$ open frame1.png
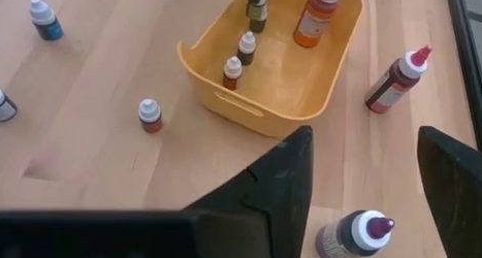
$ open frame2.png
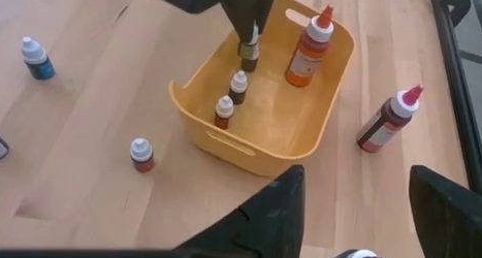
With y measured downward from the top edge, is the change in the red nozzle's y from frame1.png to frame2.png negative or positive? positive
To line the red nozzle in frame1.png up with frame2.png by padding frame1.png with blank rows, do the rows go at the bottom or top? top
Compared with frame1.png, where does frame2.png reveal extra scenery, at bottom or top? top
